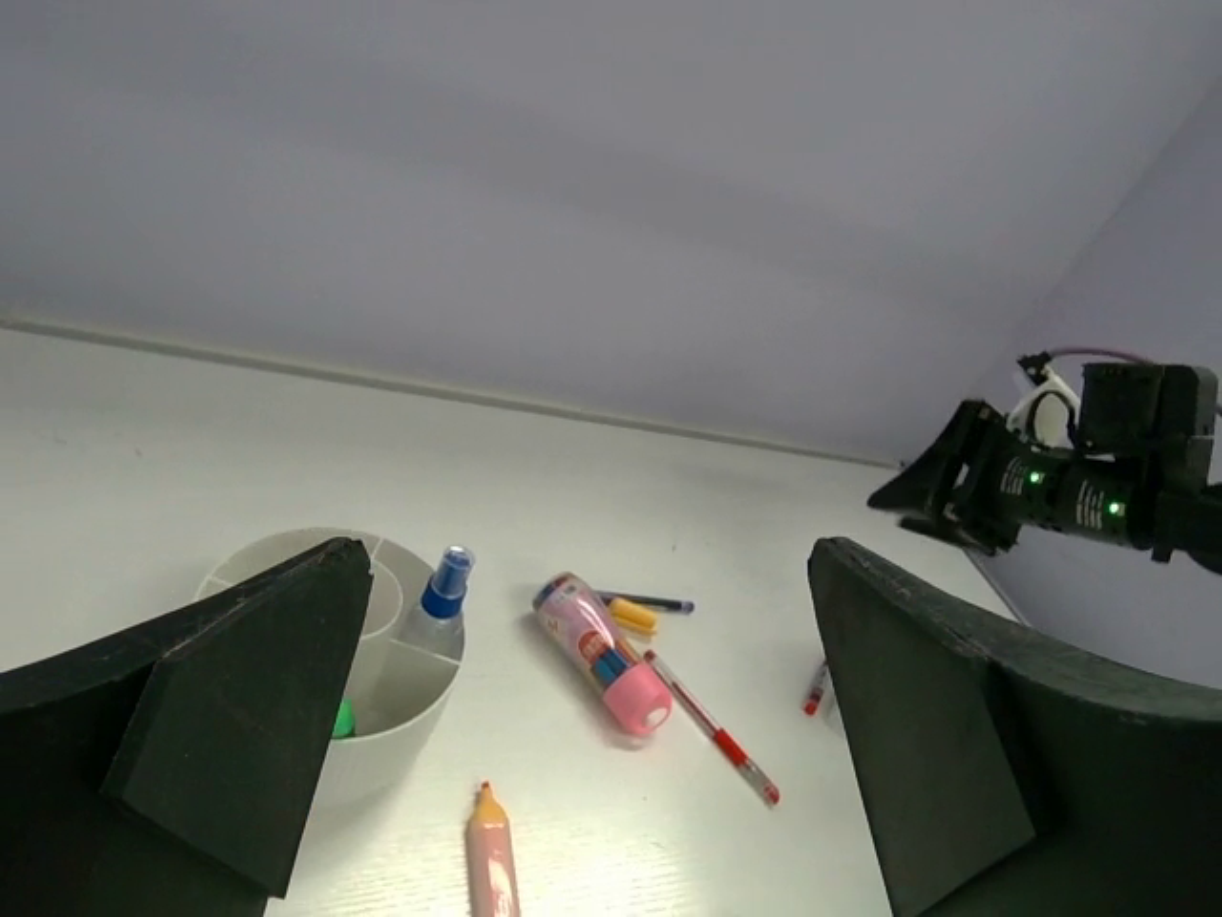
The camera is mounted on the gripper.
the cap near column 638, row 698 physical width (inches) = 1.8
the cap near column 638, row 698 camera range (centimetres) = 53.0
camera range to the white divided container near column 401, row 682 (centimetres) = 41.6
